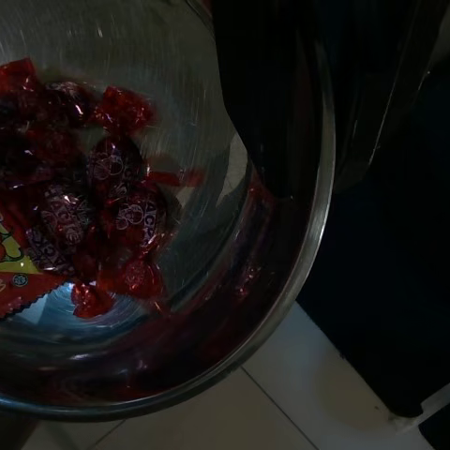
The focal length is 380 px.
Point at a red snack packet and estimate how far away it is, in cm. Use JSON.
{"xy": [122, 112], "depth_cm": 13.4}
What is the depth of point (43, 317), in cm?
14.8
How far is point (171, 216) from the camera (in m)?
0.141
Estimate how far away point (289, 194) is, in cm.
8.3
